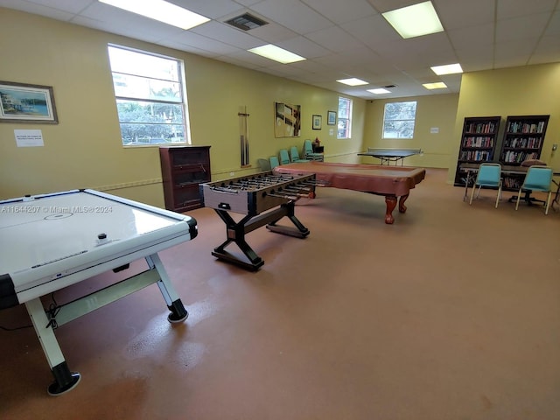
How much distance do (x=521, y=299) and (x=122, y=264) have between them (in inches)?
118

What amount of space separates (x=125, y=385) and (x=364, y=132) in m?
11.9

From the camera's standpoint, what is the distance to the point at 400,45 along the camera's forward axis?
440 cm

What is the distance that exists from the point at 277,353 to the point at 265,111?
19.1 feet

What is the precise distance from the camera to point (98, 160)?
12.7 ft

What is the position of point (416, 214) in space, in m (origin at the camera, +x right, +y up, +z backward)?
(2.30, -0.08, -4.60)

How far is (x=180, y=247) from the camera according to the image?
3.31 metres

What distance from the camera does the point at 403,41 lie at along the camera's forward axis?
4.19 metres

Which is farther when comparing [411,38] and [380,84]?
[380,84]

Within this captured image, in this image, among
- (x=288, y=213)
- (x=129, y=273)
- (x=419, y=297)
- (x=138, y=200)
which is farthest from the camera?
(x=138, y=200)

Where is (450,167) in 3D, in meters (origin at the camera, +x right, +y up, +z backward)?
(4.41, 1.10, -7.06)

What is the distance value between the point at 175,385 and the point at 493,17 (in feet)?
16.4

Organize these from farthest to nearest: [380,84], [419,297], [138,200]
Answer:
[380,84] > [138,200] > [419,297]

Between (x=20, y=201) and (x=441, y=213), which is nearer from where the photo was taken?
(x=20, y=201)

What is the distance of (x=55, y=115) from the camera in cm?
343

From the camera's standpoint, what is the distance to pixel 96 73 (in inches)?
146

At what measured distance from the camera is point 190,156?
16.1 feet

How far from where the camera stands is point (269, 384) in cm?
150

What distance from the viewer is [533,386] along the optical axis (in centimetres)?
147

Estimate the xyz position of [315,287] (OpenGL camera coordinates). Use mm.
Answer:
(318, -695, -2443)

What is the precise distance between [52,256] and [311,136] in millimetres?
7771

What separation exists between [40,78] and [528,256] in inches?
236
